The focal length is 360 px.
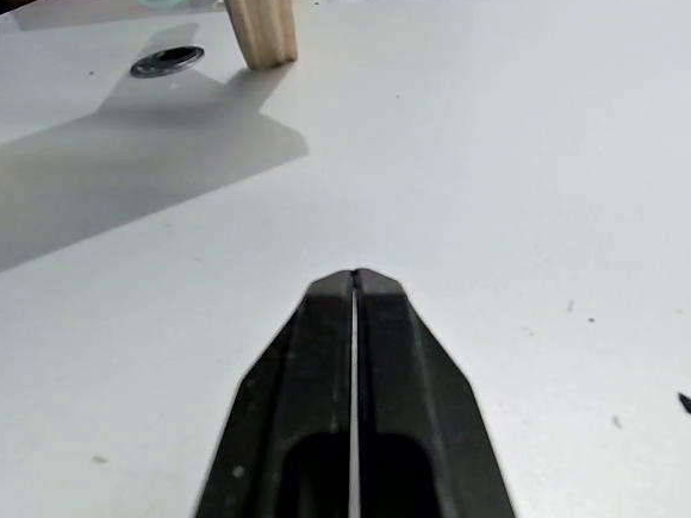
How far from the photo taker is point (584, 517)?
2.73 inches

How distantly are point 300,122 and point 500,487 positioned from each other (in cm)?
18.5

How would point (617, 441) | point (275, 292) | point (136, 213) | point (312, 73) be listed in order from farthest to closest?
1. point (312, 73)
2. point (136, 213)
3. point (275, 292)
4. point (617, 441)

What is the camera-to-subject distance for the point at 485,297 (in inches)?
4.24

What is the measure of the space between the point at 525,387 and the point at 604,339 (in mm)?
26

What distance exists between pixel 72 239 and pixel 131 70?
0.678ft

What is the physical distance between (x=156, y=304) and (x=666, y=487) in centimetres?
14.0

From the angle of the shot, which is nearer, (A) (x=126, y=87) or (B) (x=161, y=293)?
(B) (x=161, y=293)

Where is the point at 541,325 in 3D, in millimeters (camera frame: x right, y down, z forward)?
(54, 18, 100)

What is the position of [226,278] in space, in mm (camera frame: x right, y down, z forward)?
(-41, 7, 124)

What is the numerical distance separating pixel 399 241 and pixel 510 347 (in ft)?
0.16

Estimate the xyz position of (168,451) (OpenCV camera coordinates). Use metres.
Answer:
(-0.043, 0.047, 0.086)

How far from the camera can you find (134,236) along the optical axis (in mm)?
145

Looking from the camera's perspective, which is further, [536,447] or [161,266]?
[161,266]

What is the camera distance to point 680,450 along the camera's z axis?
0.248 ft

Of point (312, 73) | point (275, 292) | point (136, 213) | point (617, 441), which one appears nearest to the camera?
point (617, 441)

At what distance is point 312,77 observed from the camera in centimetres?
23.7

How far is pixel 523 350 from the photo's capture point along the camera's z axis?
3.76 inches

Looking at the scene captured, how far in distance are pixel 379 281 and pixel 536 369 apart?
4.6 cm

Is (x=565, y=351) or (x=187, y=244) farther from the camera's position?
(x=187, y=244)

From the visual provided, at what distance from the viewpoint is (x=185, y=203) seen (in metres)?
0.16

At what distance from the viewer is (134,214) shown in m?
0.15

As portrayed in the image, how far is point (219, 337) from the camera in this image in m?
0.11
